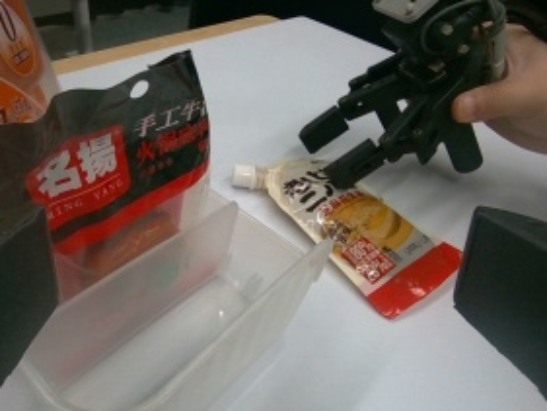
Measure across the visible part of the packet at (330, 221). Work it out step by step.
Actual span ≈ 15.9 cm
Endpoints: (248, 165), (430, 289)
Span in the image = √((430 - 248)² + (289 - 165)²) = 220 px
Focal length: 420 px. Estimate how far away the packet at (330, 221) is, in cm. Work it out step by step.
Distance = focal length × actual span / span in the image = 420 × 15.9 / 220 = 30.4 cm
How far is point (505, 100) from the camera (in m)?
0.278
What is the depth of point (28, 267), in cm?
7.7
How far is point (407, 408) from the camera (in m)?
0.224
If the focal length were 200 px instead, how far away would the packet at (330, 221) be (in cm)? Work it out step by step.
Distance = focal length × actual span / span in the image = 200 × 15.9 / 220 = 14.5 cm
